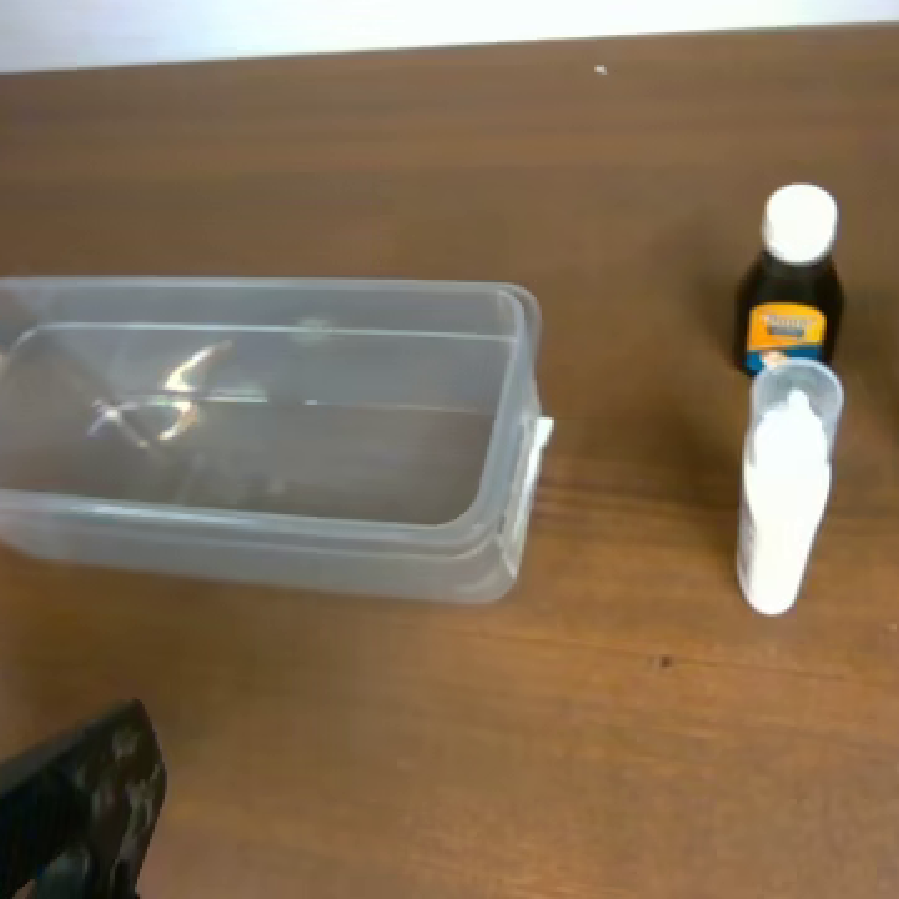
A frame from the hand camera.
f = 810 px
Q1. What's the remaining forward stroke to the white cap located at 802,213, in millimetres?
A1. Measured along the approach axis, the fingertips are short of the white cap located at 802,213 by 298 mm.

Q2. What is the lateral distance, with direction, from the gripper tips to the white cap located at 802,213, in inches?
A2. In the left-right direction, the white cap located at 802,213 is displaced from the claw by 4.3 in right.

